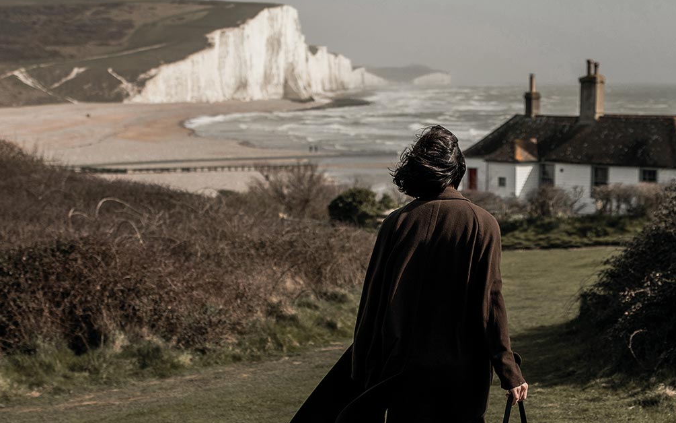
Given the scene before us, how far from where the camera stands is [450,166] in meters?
4.40

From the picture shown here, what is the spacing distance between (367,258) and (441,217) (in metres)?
14.7

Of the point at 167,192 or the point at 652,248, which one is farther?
the point at 167,192

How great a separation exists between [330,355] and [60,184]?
13000 mm

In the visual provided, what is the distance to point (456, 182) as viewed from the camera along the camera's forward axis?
4.56 m

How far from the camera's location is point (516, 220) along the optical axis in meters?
32.1

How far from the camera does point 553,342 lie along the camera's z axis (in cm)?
1180

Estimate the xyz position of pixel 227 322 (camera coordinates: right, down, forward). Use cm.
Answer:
(-147, 149, 1339)

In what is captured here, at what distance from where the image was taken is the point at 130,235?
14.9 meters

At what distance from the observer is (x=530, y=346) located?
1188 centimetres

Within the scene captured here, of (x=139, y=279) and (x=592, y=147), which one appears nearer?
(x=139, y=279)

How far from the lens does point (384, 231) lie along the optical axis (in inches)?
179

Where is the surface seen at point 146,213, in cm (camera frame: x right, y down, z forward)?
(-348, 6, 1855)

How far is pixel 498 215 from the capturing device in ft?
112

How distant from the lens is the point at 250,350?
13.1 metres

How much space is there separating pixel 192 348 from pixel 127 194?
455 inches

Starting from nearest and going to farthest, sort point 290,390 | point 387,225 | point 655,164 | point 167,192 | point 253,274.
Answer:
point 387,225 < point 290,390 < point 253,274 < point 167,192 < point 655,164

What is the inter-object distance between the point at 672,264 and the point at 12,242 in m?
8.53

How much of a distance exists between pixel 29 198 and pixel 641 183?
88.7 feet

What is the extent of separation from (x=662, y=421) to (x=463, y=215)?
172 inches

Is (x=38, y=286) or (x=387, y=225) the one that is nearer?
(x=387, y=225)

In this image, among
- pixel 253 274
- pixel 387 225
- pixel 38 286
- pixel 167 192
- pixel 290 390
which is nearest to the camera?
pixel 387 225

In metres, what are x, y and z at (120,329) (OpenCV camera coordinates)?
(-2.77, 1.52, 12.90)
